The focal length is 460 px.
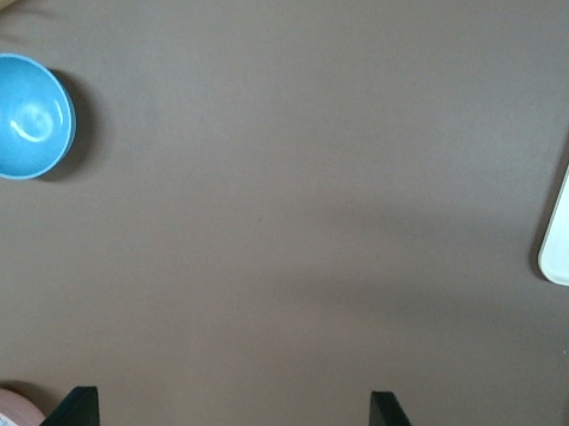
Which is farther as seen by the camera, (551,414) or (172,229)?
(551,414)

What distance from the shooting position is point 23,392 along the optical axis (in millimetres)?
604

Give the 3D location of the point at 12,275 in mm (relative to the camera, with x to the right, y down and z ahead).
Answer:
(-356, 82, 580)

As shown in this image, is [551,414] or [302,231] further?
[551,414]

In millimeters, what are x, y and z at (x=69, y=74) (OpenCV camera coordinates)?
(-257, -166, 548)

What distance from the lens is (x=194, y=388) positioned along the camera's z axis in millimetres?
608

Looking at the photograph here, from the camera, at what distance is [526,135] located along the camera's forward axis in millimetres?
571

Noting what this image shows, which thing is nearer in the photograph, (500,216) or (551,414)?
(500,216)

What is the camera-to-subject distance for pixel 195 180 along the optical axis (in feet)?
1.868

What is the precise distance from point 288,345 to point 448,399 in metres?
0.232

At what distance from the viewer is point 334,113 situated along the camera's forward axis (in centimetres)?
56.2

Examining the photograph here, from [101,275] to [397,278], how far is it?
0.382m

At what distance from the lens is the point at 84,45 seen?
0.544 m

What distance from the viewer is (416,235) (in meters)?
0.585

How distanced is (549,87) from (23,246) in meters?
0.676

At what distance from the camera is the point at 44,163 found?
20.88 inches

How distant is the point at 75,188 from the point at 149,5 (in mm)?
235

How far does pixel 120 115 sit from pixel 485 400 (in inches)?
23.81

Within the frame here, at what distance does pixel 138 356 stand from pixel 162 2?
0.443 metres

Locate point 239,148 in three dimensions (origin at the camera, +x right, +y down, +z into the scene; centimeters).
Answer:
(-5.5, -7.7, 56.5)

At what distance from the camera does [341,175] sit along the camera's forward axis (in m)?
0.573
